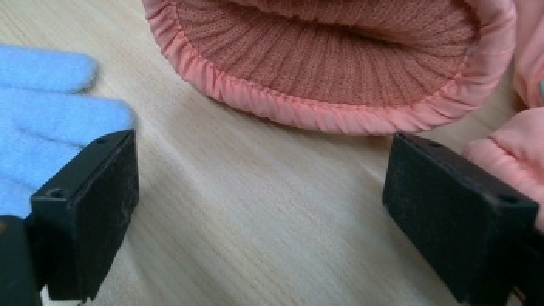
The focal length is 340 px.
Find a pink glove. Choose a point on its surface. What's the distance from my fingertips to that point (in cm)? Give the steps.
Where the fingertips would meet: pixel (254, 144), depth: about 11.2 cm
Pink glove: pixel (343, 36), depth: about 9.2 cm
Ahead = object depth - fingertip depth = 9.2 - 11.2 = -2.0 cm
Right of the fingertips: about 2.3 cm
Down from the fingertips: about -3.1 cm
Distance = sqrt(ahead^2 + right^2 + down^2) = sqrt((-2.0)^2 + 2.3^2 + (-3.1)^2) = 4.3 cm
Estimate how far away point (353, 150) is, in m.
0.11
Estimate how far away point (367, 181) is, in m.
0.11
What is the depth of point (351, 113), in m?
0.10
